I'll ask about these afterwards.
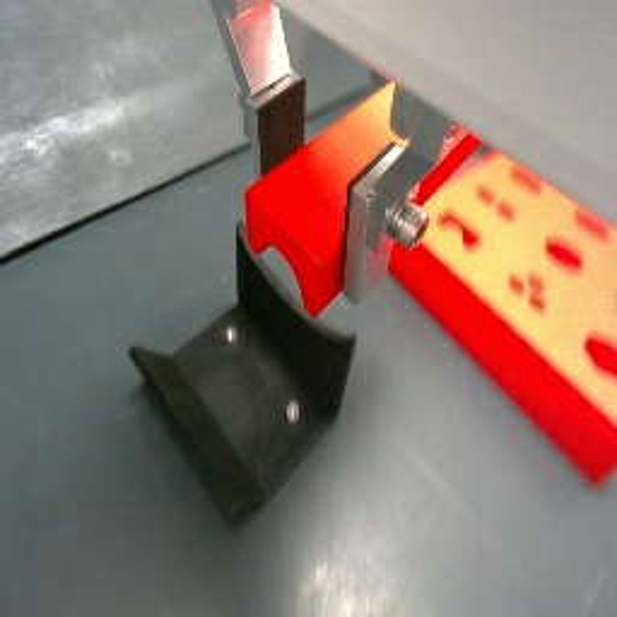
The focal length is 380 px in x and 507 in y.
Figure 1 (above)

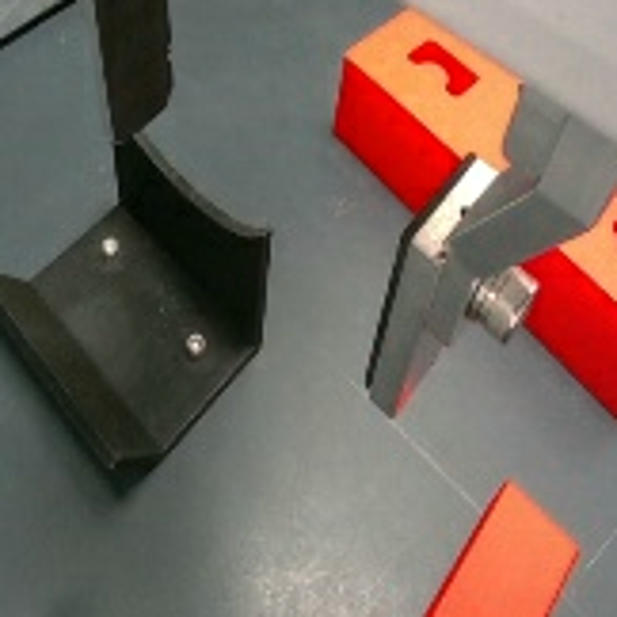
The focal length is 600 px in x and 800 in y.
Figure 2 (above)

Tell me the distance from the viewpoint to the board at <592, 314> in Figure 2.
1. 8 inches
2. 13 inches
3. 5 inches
2
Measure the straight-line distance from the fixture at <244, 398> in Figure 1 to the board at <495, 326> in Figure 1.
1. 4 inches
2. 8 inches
2
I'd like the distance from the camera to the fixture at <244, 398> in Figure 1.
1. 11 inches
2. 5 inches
1
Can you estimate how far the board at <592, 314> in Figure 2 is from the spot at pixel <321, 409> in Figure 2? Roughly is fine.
6 inches
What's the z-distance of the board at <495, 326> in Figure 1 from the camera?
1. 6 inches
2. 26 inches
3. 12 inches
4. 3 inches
3
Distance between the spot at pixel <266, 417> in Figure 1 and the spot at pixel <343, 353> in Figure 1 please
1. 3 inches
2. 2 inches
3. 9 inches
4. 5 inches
1
